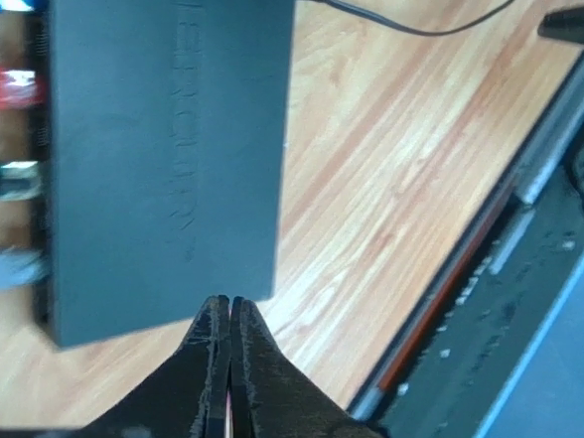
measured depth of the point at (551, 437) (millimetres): 607
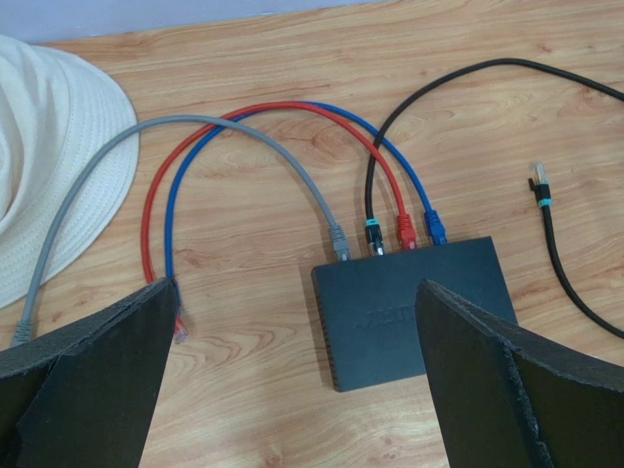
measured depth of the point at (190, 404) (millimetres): 325
